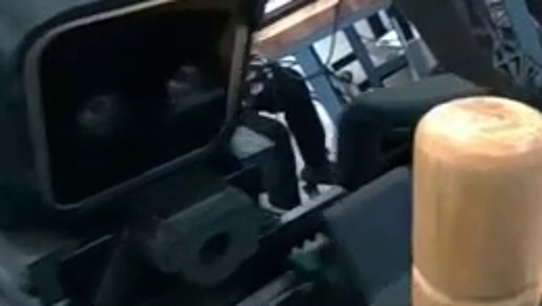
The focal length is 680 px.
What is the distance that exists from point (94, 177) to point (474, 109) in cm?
9.0

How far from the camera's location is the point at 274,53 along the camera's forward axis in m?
1.867

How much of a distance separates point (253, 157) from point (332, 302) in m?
0.039

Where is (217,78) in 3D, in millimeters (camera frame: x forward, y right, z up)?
(150, -10, 16)

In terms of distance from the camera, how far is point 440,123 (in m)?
0.074

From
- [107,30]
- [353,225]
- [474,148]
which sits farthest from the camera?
[353,225]

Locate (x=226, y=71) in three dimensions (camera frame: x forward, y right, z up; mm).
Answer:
(150, -9, 17)

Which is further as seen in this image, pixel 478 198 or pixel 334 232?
pixel 334 232

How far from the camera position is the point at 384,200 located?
149mm

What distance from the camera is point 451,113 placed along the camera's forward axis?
7.5cm

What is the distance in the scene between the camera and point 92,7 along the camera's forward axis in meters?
0.122

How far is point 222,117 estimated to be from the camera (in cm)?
15.4

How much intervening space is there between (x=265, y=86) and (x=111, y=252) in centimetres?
195.2

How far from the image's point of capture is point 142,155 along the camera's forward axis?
5.80 inches

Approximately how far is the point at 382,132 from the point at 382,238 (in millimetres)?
41

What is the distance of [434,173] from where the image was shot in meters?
0.074

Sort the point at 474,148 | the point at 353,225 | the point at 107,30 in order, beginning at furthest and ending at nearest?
the point at 353,225 > the point at 107,30 > the point at 474,148

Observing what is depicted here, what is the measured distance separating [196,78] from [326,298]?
0.057m

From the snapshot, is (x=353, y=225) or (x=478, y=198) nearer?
(x=478, y=198)

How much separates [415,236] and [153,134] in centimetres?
8.0

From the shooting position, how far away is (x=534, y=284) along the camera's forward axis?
0.077 meters

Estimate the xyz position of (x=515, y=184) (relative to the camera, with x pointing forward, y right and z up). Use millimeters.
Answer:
(71, 27, -3)

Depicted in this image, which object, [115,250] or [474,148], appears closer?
[474,148]
